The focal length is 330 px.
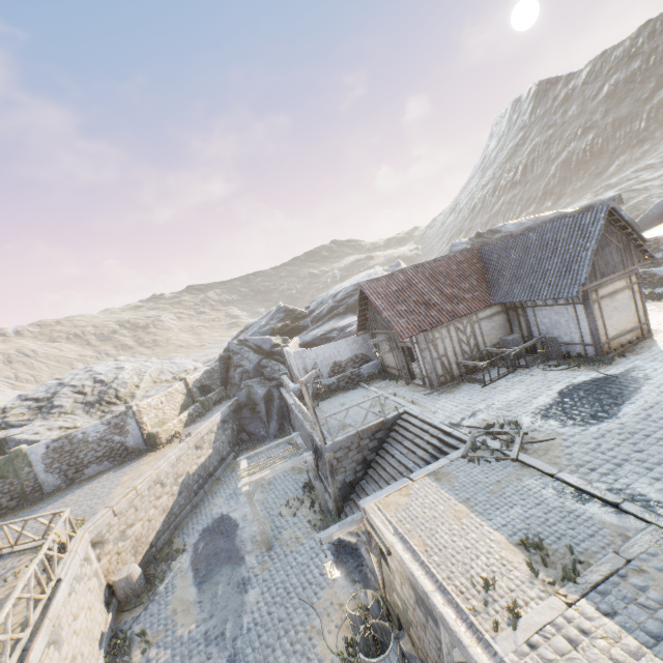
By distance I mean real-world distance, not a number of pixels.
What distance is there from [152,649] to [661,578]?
46.4 feet

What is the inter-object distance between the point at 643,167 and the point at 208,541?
82.5m

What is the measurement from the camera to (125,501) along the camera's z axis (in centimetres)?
1533

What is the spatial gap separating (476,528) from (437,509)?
3.64 feet

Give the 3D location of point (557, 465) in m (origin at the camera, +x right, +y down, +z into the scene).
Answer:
(5.80, 3.44, 8.50)

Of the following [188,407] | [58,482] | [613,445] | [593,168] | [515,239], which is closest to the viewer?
[613,445]

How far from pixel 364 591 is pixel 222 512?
10900 millimetres

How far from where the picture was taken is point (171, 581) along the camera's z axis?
13.8m

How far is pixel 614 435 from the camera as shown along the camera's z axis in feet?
29.2

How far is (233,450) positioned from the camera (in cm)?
2519

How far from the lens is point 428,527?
7.92m

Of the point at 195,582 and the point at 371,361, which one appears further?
the point at 371,361

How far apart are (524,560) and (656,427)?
224 inches

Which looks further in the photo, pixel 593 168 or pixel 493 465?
pixel 593 168

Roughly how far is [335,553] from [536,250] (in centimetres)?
1556

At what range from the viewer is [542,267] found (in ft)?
48.0

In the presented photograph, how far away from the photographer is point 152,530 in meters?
16.3

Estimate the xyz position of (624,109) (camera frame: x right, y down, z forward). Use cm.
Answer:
(6566, -4985, 7438)

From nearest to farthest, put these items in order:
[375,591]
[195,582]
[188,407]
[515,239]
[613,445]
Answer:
[613,445], [375,591], [195,582], [515,239], [188,407]

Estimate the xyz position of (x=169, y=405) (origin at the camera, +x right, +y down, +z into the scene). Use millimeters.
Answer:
(-12135, 5544, 24812)

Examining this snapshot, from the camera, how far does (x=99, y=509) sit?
15.1 metres

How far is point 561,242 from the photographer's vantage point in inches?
555

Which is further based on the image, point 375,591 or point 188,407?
point 188,407
